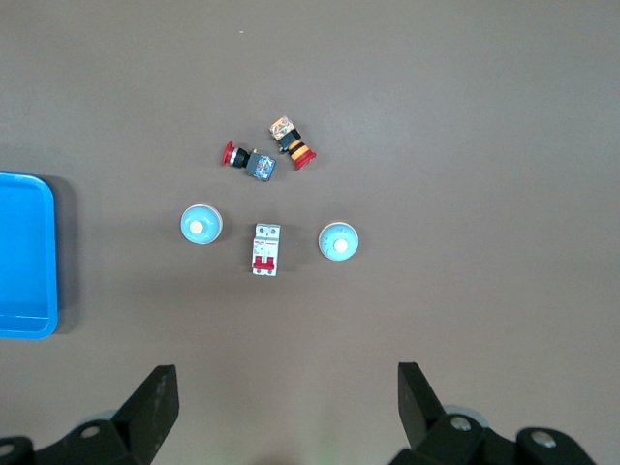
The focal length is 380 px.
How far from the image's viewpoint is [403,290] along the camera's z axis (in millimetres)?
638

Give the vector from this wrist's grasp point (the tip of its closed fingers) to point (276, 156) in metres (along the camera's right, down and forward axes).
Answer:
(-0.045, -0.182, 0.429)

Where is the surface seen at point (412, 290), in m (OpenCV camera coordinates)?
(0.170, 0.096, 0.639)

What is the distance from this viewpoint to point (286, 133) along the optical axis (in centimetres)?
56.1

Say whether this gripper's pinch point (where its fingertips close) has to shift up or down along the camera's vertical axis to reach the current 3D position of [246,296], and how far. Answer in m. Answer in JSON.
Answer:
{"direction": "down", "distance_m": 0.046}

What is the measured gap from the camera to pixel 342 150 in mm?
594

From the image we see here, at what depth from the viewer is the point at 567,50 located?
0.579m

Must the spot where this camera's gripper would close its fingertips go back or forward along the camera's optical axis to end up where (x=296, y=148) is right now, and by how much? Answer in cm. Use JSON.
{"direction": "forward", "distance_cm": 40.5}

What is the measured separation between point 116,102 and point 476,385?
770mm

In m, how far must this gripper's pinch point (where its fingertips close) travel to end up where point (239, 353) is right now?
0.518

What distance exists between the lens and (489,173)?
23.97 inches

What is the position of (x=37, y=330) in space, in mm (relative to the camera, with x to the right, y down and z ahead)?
(-443, 156, 598)

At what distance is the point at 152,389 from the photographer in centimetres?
12.8

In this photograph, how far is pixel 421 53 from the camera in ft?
1.877

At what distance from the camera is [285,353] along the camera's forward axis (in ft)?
2.134

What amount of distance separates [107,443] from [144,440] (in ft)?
0.080

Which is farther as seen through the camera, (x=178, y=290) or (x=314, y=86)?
(x=178, y=290)

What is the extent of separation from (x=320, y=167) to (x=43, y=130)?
431 millimetres

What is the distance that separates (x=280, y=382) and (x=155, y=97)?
0.513m

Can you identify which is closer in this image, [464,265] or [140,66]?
[140,66]

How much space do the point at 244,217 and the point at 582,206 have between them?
0.564 m

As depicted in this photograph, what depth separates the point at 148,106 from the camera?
22.49 inches

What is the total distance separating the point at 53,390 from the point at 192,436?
0.253 metres

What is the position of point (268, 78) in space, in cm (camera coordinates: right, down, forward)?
(-6.6, -23.7, 57.1)

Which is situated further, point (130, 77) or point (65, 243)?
point (65, 243)
